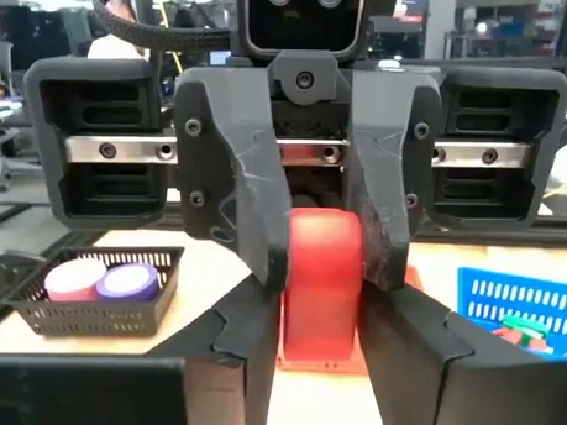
From the hand's current position, the black basket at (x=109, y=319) is to the left.
Moving straight along its axis, the tool tip reaches the level of the black basket after 24 cm.
